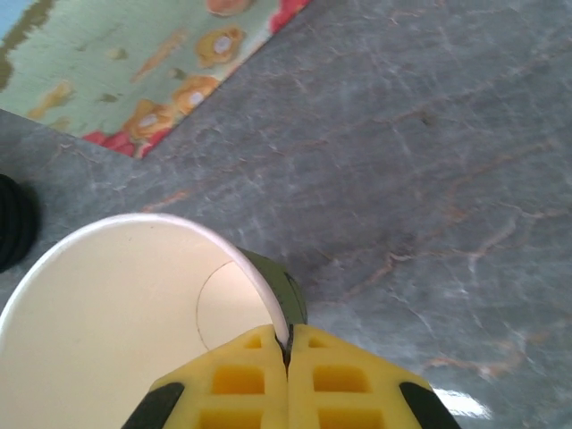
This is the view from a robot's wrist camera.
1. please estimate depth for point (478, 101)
8.5 inches
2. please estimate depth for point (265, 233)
9.6 inches
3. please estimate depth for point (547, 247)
7.8 inches
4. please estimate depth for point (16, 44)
6.3 inches
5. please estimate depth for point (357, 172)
9.1 inches
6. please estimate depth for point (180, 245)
4.8 inches
